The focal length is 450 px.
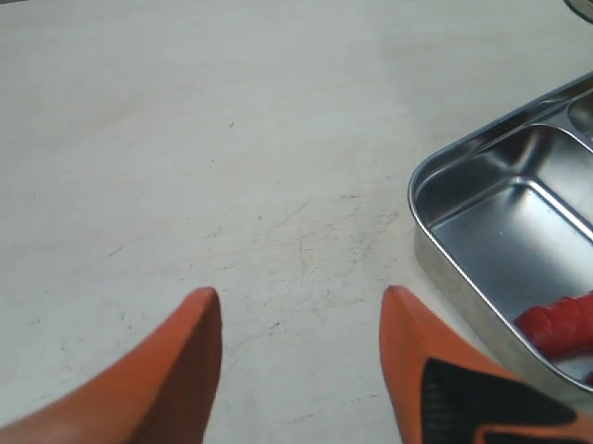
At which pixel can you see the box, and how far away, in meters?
(435, 268), 0.266 meters

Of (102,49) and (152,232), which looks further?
(102,49)

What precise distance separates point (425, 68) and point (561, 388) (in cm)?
28.8

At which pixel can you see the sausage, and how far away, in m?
(558, 324), 0.238 m

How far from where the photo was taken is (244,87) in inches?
16.07

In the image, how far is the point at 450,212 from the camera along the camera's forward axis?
1.024 feet

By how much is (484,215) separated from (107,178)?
280 mm

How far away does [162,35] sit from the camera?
0.460m

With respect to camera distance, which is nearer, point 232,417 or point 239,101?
point 232,417

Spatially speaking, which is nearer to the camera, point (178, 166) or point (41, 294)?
point (41, 294)

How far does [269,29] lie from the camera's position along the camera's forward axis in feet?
1.495

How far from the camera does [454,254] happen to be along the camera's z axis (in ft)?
0.980

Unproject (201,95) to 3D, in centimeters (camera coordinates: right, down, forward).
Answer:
(-8.3, -9.4, 40.5)

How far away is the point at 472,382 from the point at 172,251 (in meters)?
0.267

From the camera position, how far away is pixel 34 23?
1.600ft

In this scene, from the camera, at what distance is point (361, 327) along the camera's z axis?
0.277 meters

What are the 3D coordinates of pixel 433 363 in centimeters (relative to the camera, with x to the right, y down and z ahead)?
(2.4, 2.9, 8.1)

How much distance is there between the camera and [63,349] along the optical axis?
0.281m

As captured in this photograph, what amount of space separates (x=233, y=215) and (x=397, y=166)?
0.422 ft
